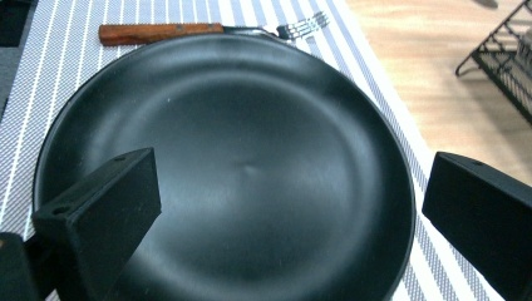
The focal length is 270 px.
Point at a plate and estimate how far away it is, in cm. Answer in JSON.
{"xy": [251, 163], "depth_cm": 18.1}
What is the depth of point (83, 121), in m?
0.158
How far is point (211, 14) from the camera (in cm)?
26.2
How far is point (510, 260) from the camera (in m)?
0.066
